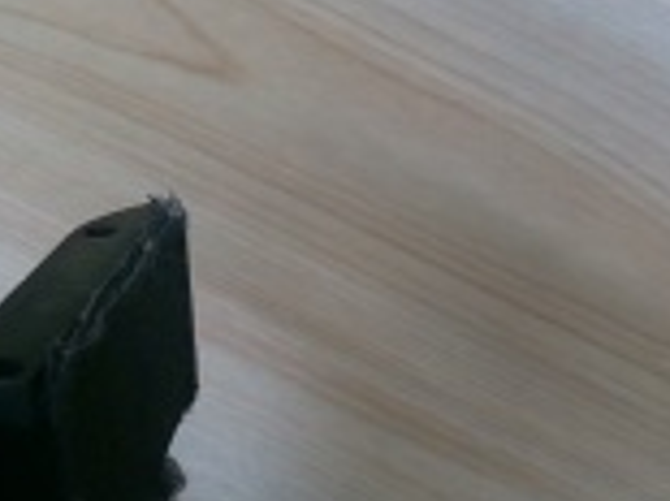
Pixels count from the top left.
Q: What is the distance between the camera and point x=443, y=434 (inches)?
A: Roughly 6.1 in
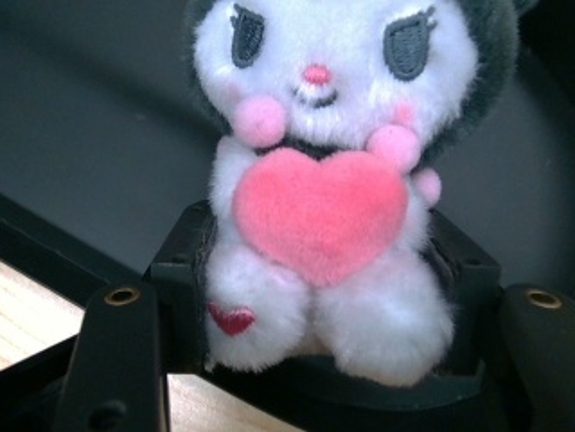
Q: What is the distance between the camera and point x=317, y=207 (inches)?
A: Roughly 2.5 in
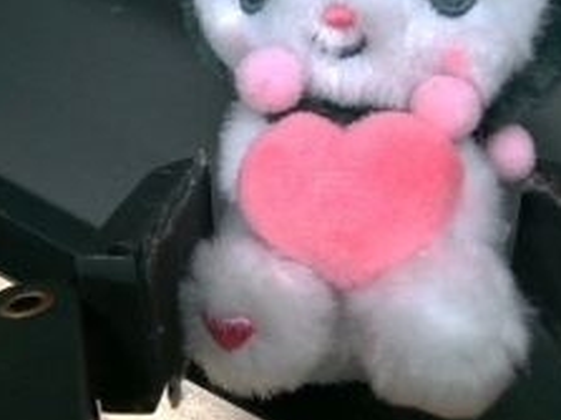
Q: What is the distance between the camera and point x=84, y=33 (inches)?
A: Roughly 5.3 in
